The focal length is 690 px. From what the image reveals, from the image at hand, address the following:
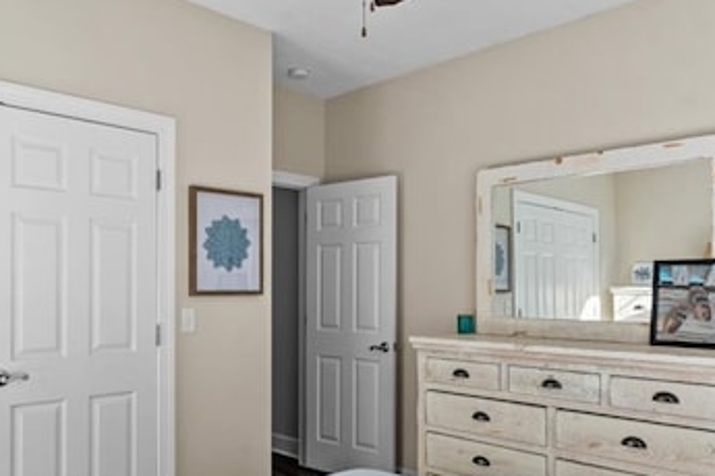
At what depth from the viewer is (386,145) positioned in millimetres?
4564

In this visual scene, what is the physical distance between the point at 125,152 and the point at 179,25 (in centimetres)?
71

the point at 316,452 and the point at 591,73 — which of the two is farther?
the point at 316,452

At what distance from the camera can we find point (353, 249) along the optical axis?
4589 mm

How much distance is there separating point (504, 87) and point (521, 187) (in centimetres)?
58

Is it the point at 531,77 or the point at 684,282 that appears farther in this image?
the point at 531,77

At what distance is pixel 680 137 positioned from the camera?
10.9 ft

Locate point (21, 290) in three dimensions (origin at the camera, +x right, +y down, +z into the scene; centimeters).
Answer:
(-136, 22, 270)

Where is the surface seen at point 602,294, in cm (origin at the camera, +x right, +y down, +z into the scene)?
(121, 29, 347)

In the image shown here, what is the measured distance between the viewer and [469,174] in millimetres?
4117

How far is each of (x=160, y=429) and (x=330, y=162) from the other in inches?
94.8

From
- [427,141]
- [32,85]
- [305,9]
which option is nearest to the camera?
[32,85]

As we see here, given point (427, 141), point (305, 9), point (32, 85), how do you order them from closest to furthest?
point (32, 85), point (305, 9), point (427, 141)

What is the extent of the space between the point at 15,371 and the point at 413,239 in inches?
97.7

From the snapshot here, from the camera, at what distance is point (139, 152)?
3.16m

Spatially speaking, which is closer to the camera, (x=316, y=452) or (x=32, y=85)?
(x=32, y=85)

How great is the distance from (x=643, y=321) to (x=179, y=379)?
88.6 inches

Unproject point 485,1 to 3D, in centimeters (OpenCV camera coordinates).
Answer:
(61, -113, 343)

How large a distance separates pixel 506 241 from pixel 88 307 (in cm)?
225

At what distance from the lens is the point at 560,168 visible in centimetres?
368

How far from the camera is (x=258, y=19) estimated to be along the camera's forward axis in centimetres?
360

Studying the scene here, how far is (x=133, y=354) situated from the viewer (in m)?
3.06

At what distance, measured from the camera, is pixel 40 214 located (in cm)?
279
